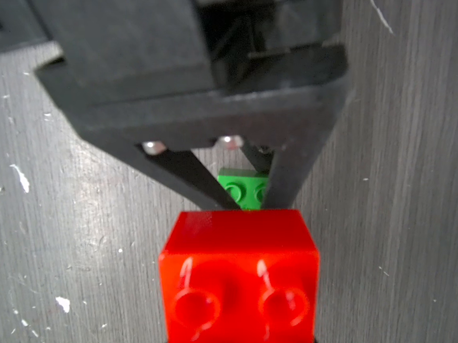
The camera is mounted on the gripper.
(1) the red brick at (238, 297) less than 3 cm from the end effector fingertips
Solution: no
